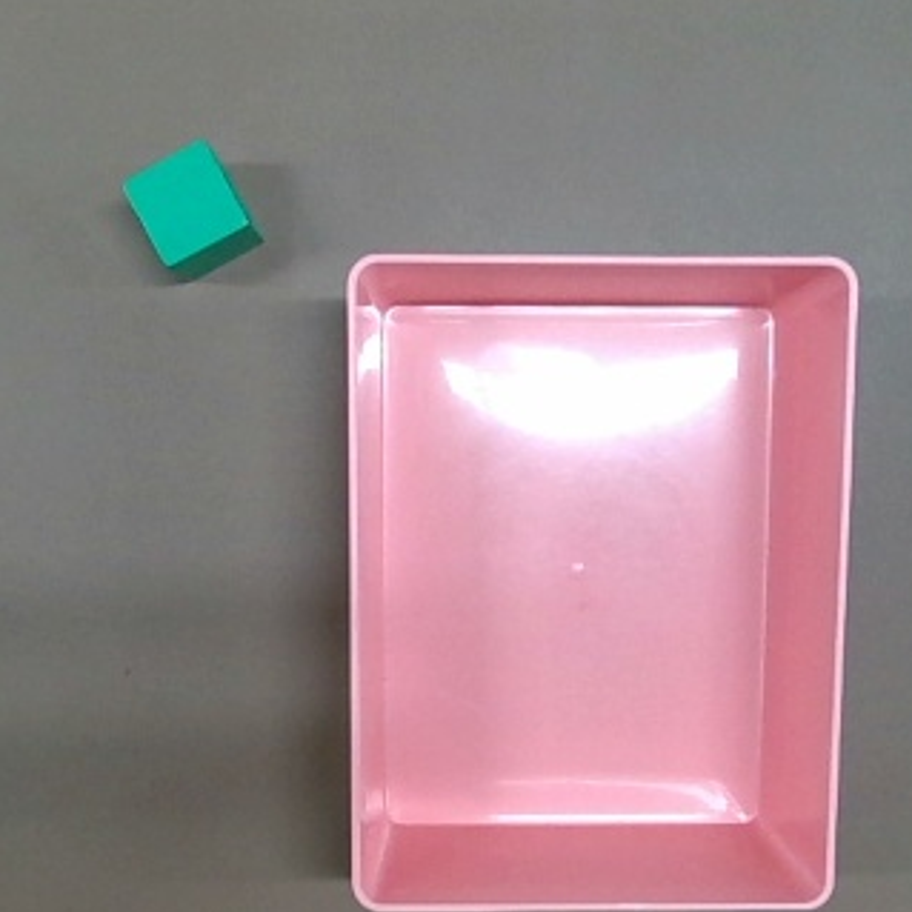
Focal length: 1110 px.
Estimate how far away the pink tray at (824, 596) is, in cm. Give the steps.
Actual span ≈ 32.2 cm
Edges: (601, 258), (601, 910)
Span in the image = 910 - 258 = 652 px
Distance from the camera = focal length × actual span / span in the image = 1110 × 32.2 / 652 = 54.8 cm
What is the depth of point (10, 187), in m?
0.605
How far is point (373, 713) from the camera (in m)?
0.597
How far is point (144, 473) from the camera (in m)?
0.622
